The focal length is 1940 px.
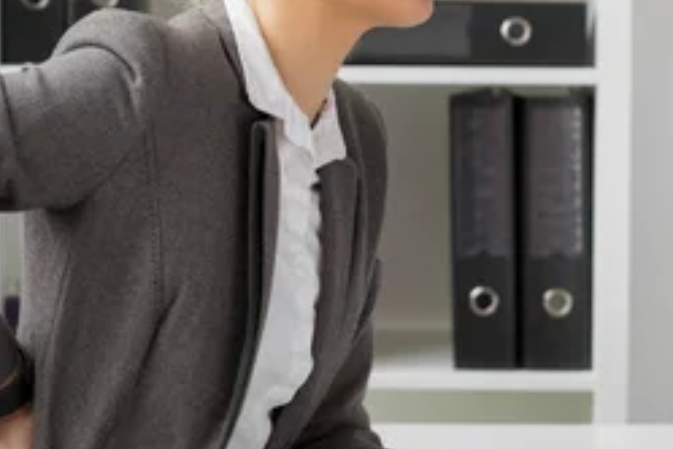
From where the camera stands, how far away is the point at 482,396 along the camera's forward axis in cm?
274

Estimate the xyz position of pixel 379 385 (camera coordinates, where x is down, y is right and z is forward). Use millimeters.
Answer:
(207, 56, 2508)

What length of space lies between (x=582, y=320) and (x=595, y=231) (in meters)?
0.12

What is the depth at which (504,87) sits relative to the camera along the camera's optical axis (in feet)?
8.64

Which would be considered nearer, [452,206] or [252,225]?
[252,225]

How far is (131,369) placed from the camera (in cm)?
149

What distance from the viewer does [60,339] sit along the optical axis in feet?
4.96

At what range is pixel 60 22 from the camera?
2.51m

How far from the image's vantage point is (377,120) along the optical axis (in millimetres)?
1759

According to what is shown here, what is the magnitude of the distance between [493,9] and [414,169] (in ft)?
1.20

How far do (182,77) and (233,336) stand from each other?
207 millimetres

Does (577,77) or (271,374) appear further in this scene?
(577,77)

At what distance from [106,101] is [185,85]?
81mm

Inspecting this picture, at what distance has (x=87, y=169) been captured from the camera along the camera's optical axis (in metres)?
1.44

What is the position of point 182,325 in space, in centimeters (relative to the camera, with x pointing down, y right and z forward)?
(8, -12, 150)

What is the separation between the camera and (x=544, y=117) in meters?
2.53

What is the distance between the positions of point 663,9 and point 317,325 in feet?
4.40

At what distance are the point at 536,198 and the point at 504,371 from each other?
0.23 meters

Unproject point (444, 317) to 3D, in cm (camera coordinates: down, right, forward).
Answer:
(14, 16, 286)

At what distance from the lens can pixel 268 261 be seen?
4.92 ft

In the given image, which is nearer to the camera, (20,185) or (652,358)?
(20,185)
